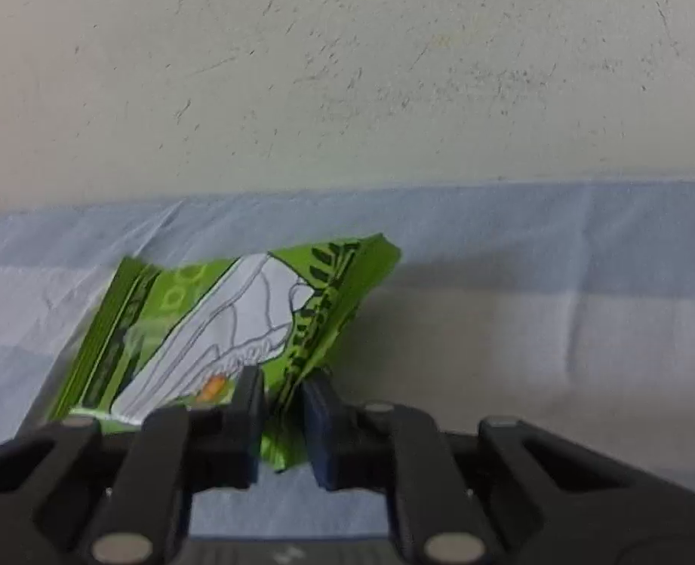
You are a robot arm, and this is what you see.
Relative to the camera, the point at (40, 503) sits at a depth of 6.1 centimeters.
Depth-wise, the point at (208, 210) exceeds the point at (640, 65) by 9.7 centimeters.
In camera coordinates, the point at (227, 521) has a depth of 15.5 centimeters.
Of the point at (228, 521) and the point at (530, 157), the one with the larger depth is the point at (530, 157).
Looking through the camera, the point at (572, 63) is about 19.0 centimeters away.
